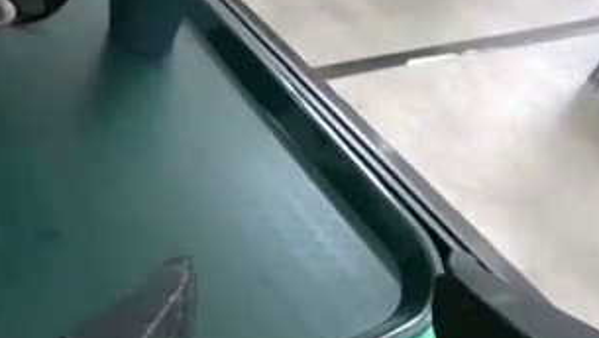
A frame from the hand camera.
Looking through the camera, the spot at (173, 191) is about 41.9 cm away.
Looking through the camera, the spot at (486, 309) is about 8.4 cm away.
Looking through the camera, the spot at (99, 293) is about 34.6 cm away.
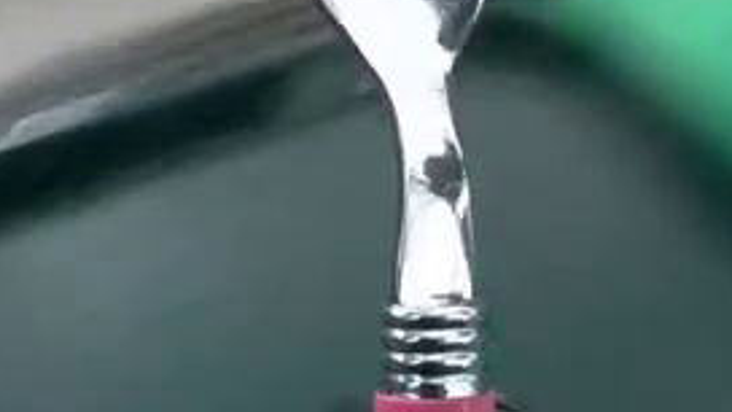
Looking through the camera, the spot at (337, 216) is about 31.7 cm away.
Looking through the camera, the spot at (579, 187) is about 33.2 cm away.
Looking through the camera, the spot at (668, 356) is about 28.4 cm away.
